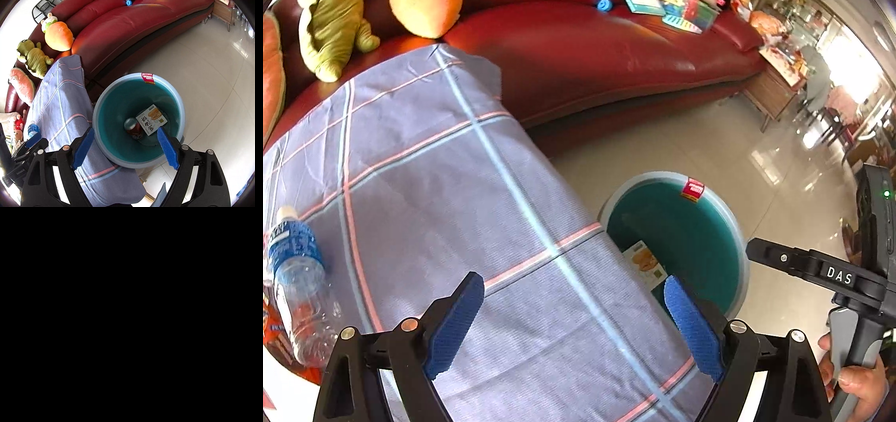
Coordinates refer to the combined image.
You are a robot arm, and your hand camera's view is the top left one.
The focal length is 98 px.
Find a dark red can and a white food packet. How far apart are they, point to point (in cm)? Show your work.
Dark red can: at (135, 130), depth ≈ 36.3 cm
White food packet: at (151, 120), depth ≈ 37.5 cm
Gap across the image ≈ 7.3 cm
Depth gap = 37.5 − 36.3 = 1.2 cm
Distance = √(gap across the image² + depth gap²) = √(7.3² + 1.2²) = 7.4 cm
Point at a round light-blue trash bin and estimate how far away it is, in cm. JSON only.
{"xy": [180, 102], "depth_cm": 18.3}
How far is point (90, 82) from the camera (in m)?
0.559
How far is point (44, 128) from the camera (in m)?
0.274
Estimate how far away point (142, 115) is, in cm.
39.4
